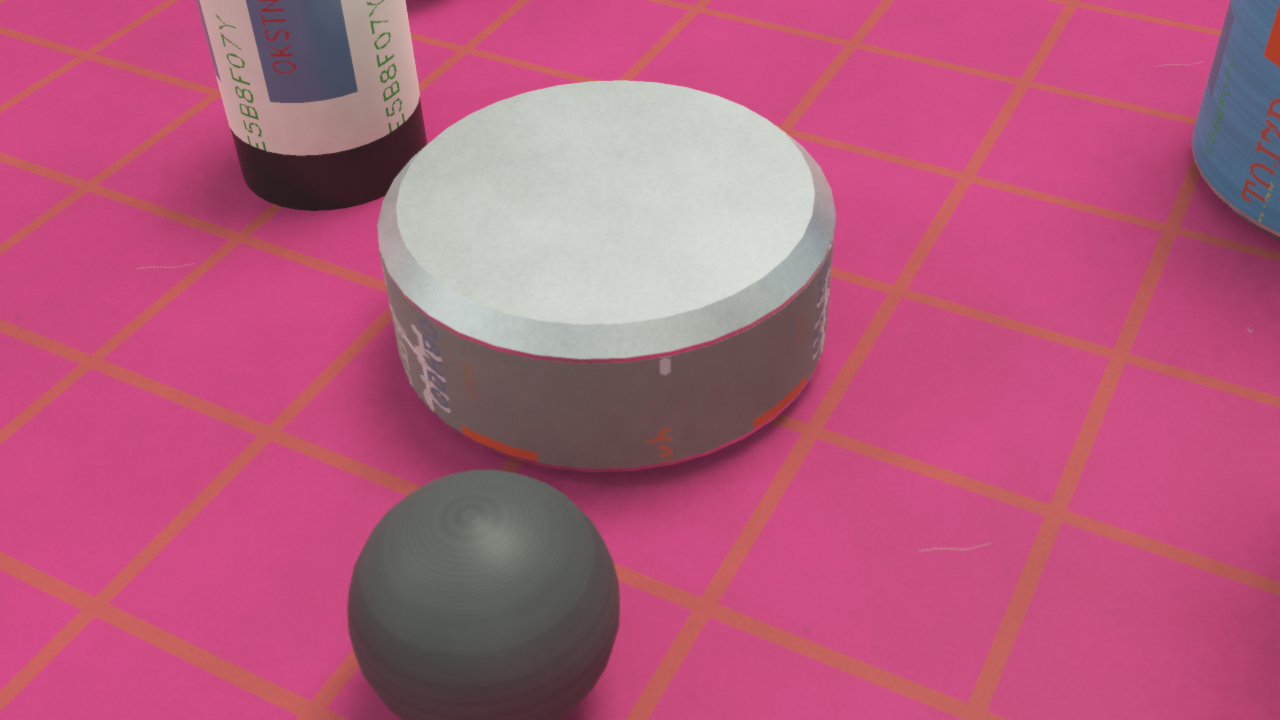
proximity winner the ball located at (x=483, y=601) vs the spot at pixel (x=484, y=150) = The ball located at (x=483, y=601).
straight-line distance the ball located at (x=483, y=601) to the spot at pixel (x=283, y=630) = 57 mm.
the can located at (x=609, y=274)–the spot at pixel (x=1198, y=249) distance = 136 mm.
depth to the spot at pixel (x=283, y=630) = 226 mm.
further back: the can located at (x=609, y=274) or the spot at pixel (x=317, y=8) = The spot at pixel (x=317, y=8).
